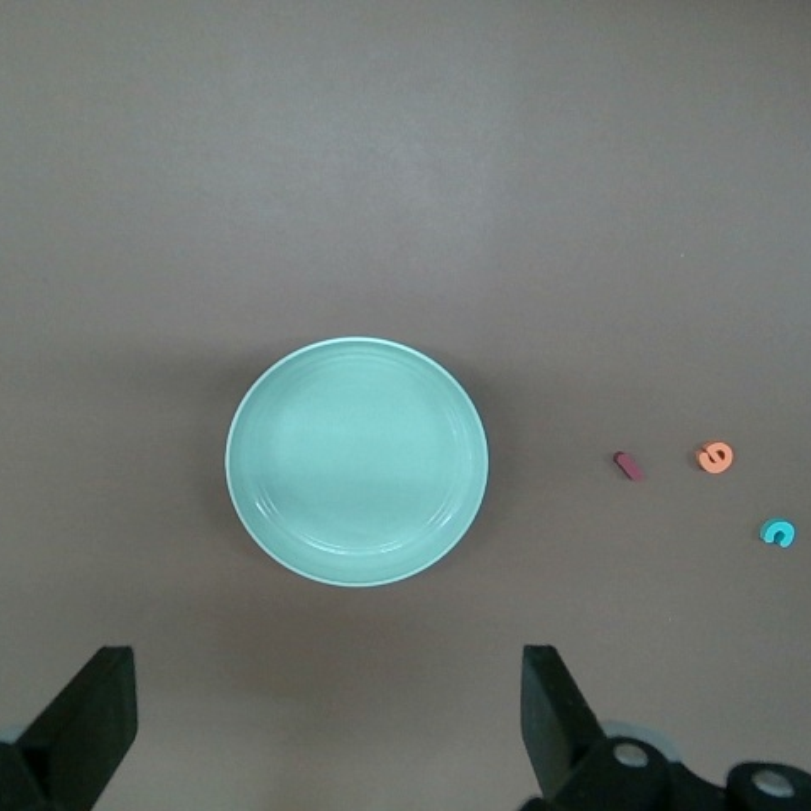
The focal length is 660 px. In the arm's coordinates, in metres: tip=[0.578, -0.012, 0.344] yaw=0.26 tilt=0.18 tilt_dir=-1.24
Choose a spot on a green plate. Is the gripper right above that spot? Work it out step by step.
Green plate: pixel (357, 457)
Spot straight below the gripper: (352, 375)
Offset right in the picture ≈ 0.002 m
Offset up in the picture ≈ -0.066 m
Picture right, in the arm's axes = (cos(yaw), sin(yaw)) = (cos(0.26), sin(0.26)) = (0.966, 0.257)
Picture up, in the arm's axes = (-sin(yaw), cos(yaw)) = (-0.257, 0.966)
Move = offset right × picture right + offset up × picture up = 0.002 × (0.966, 0.257) + (-0.066) × (-0.257, 0.966) = (0.019, -0.063) m
New position = tip + move = (0.578, -0.012) + (0.019, -0.063) = (0.597, -0.075) m
Distance to move = √(0.019² + (-0.063)²) = 0.066 m
Lined up (within 0.02 m)? 0.066 ≥ 0.02, so no
